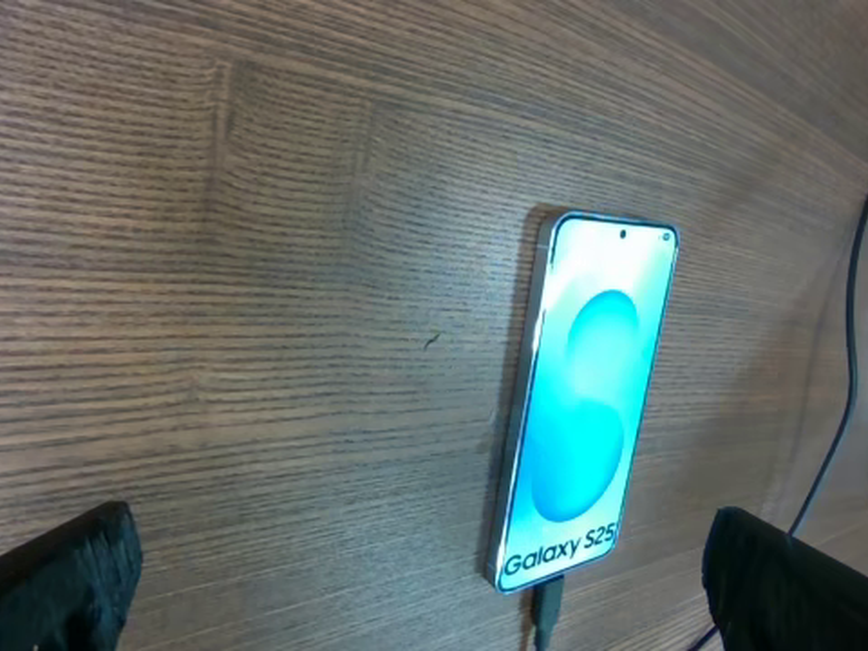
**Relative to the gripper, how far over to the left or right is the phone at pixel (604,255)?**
6.2 centimeters to the right.

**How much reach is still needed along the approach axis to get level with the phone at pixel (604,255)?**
12.6 centimeters.

